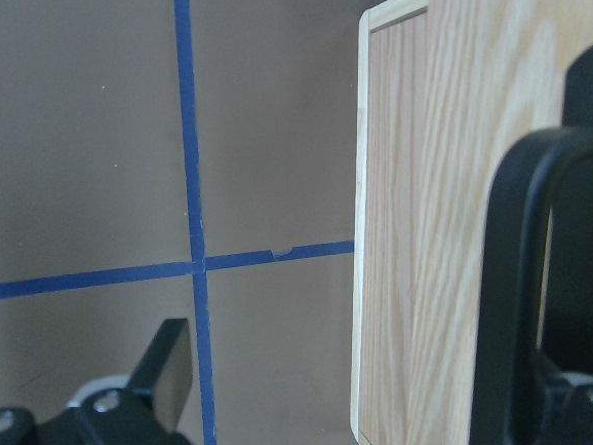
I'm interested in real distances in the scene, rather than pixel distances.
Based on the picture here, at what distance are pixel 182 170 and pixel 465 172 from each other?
0.639ft

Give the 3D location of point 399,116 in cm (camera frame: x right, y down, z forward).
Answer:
(6.6, -6.7, 30.4)

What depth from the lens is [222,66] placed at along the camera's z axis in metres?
0.319

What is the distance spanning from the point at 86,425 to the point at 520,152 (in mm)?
117

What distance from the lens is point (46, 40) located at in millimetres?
283

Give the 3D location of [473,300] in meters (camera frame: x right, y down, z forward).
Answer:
(0.071, 0.031, 0.193)

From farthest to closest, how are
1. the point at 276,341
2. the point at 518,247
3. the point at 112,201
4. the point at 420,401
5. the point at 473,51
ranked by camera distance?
the point at 276,341 > the point at 112,201 > the point at 420,401 > the point at 473,51 > the point at 518,247

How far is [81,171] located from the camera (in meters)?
0.303

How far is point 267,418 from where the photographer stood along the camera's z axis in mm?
382

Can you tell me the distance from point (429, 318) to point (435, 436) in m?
0.056

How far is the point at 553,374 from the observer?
0.368ft

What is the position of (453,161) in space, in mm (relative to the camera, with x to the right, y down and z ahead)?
(66, -26, 201)

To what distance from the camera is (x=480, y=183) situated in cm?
18.7

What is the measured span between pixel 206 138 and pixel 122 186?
0.063 meters

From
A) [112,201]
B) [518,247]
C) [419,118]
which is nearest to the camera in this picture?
[518,247]

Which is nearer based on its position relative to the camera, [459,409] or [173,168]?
[459,409]

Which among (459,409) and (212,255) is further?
(212,255)

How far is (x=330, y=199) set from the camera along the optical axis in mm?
364

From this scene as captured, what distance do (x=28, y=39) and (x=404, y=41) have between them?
225 millimetres

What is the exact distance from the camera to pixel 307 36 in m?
0.334

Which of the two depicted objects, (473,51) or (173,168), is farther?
(173,168)

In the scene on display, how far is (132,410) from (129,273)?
0.784ft

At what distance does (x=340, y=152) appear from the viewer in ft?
1.179
